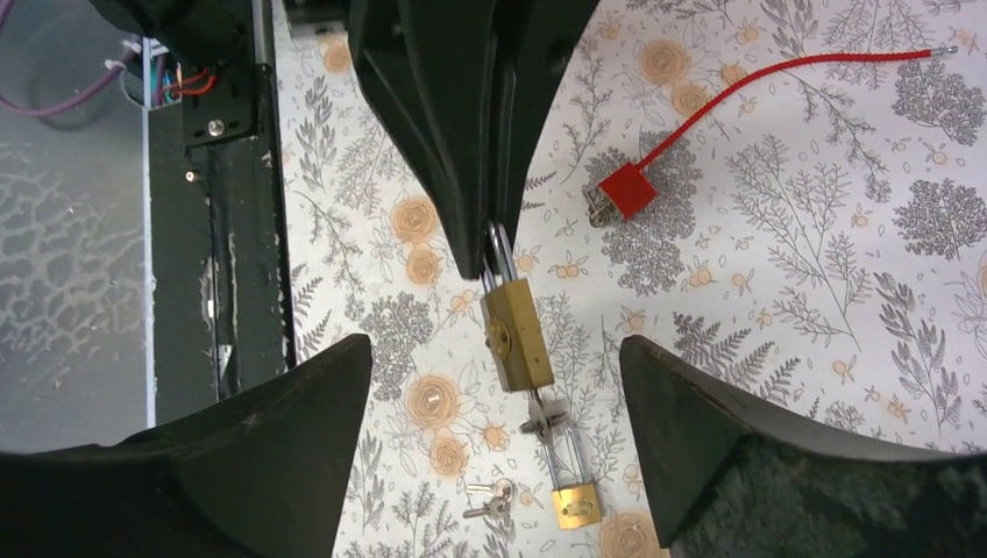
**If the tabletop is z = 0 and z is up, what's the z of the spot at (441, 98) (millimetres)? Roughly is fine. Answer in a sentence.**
Relative to the tabletop, the height of the spot at (441, 98) is 275 mm.

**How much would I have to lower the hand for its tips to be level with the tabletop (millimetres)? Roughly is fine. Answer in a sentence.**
To bring its tips level with the tabletop, the hand must descend 233 mm.

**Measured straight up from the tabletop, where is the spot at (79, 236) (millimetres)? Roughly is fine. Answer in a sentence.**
The spot at (79, 236) is 0 mm above the tabletop.

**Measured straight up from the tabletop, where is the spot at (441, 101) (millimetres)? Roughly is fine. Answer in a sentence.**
Relative to the tabletop, the height of the spot at (441, 101) is 275 mm.

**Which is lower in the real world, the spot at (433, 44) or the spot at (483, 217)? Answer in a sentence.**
The one that's lower is the spot at (483, 217).

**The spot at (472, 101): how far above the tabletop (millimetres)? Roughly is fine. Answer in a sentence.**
Relative to the tabletop, the height of the spot at (472, 101) is 271 mm.

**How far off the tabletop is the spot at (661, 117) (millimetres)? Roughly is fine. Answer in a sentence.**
Measured up from the tabletop, the spot at (661, 117) is at 0 mm.

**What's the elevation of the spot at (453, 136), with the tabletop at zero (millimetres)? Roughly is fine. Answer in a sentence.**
Measured up from the tabletop, the spot at (453, 136) is at 265 mm.

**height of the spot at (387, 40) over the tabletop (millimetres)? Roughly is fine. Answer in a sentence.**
The spot at (387, 40) is 262 mm above the tabletop.

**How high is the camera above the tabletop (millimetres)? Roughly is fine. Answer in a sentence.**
The lens's height over the tabletop is 381 mm.

